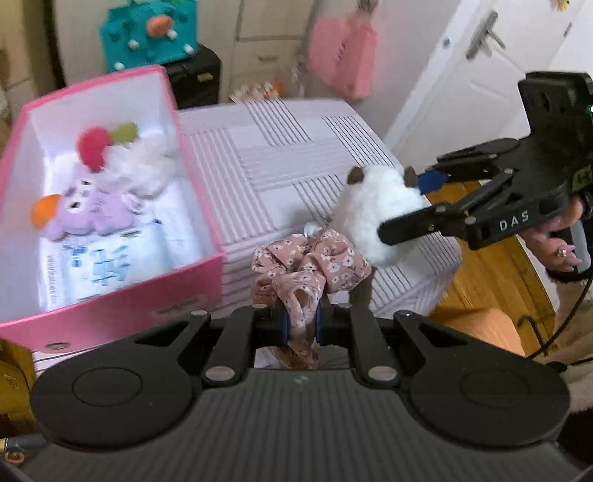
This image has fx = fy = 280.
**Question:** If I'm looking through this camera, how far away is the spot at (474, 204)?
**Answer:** Estimated at 14.8 centimeters.

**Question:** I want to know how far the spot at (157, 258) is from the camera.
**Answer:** Estimated at 25.3 centimeters.

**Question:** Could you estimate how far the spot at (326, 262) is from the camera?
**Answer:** Depth: 14.6 centimeters.

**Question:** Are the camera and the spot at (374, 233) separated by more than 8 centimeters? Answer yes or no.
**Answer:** Yes

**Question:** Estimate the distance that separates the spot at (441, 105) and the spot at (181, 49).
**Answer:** Around 94.8 centimeters, point to point.

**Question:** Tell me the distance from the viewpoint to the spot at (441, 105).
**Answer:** It's roughly 89.1 centimeters from the lens.

